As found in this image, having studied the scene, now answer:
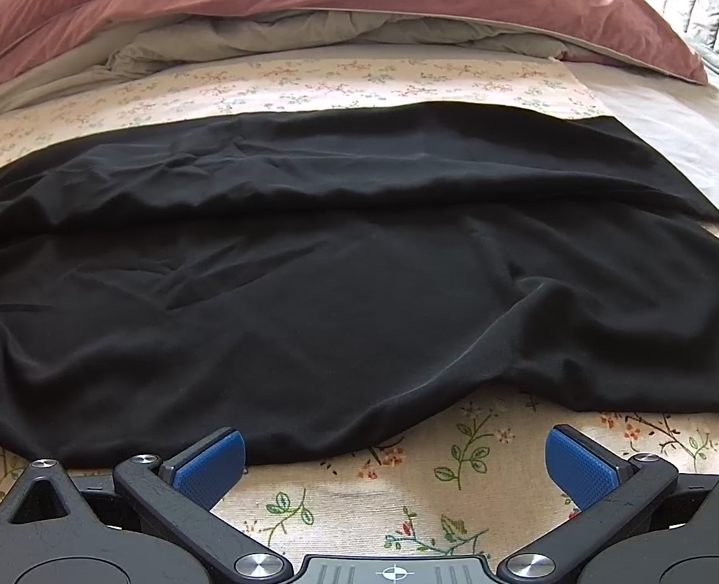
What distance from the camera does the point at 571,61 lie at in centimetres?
70.9

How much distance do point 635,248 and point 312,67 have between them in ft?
1.78

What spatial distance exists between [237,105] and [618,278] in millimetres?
464

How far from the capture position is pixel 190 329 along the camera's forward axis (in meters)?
0.26

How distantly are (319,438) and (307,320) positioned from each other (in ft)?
0.25

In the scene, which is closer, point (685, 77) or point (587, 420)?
point (587, 420)

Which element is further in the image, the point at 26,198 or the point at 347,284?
the point at 26,198

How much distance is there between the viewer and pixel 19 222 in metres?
0.33

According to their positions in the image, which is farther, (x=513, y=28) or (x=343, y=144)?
(x=513, y=28)

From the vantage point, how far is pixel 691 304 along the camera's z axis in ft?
0.84

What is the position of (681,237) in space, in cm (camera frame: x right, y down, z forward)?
(25.4, -4.8, 30.3)

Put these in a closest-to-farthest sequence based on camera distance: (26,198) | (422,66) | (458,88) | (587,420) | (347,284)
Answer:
(587,420) → (347,284) → (26,198) → (458,88) → (422,66)

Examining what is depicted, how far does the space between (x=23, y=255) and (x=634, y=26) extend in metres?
1.01

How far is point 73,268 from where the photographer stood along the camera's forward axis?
31.0 cm

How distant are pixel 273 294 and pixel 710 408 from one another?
27.0 cm

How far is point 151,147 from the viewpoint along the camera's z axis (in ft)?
1.44

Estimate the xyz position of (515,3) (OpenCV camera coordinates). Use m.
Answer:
(0.259, -0.511, 0.664)

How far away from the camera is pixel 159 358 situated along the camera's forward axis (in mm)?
245

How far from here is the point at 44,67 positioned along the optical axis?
27.29 inches

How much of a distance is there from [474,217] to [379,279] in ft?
0.31

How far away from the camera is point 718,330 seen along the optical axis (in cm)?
24.0

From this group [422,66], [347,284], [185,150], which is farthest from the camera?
[422,66]

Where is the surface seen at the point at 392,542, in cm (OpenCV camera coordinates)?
(1.2, 10.4, 17.2)
